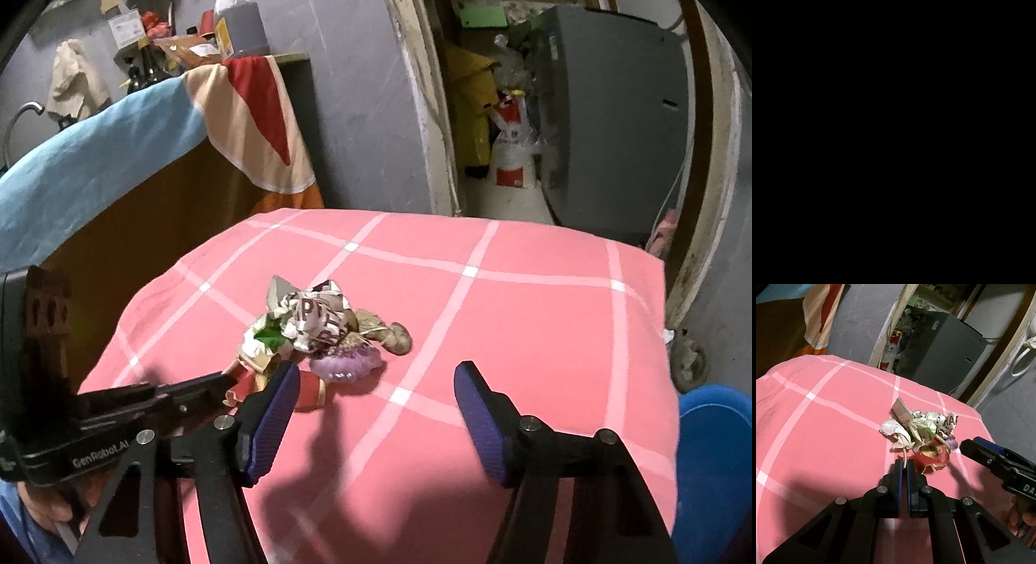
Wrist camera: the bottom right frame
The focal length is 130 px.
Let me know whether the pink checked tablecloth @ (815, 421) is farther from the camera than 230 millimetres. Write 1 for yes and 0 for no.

0

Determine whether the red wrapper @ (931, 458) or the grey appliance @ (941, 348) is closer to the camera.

the red wrapper

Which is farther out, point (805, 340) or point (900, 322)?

point (900, 322)

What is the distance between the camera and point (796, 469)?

75 millimetres

